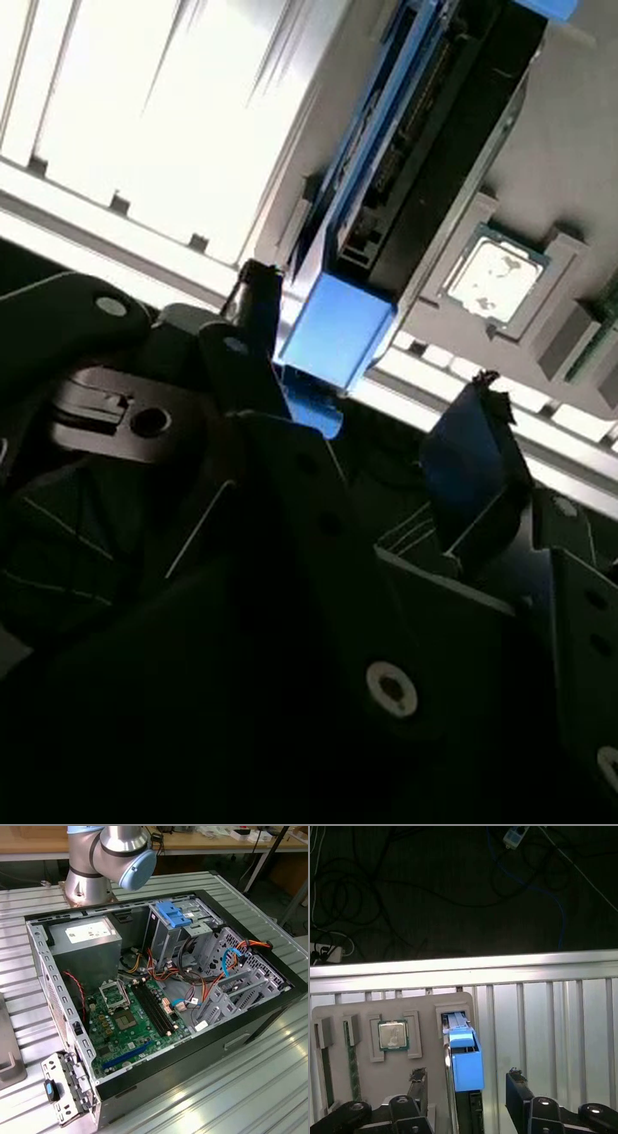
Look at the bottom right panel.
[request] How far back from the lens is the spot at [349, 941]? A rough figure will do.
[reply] It's roughly 110 cm from the lens.
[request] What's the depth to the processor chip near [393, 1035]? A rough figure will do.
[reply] Roughly 30 cm from the viewpoint.
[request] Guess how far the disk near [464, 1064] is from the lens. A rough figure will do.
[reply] 17 cm.
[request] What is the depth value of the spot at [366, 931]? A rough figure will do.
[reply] 111 cm from the camera.
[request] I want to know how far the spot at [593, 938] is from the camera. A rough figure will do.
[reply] The spot at [593, 938] sits about 121 cm away.
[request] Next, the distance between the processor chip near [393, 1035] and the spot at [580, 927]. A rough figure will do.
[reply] It comes to 113 cm.
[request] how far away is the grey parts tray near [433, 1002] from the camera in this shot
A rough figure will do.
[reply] Its depth is about 32 cm.
